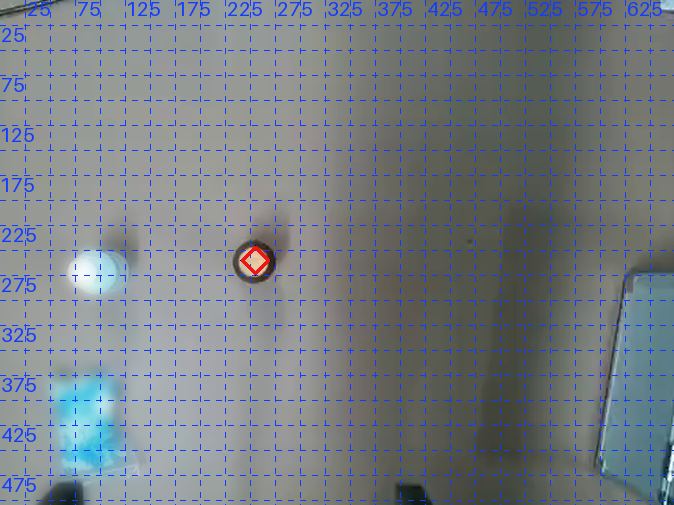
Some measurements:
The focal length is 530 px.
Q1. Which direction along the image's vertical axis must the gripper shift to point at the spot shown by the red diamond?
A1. Camera frame says up.

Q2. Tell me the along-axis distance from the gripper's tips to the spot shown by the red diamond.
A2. Around 379mm to go.

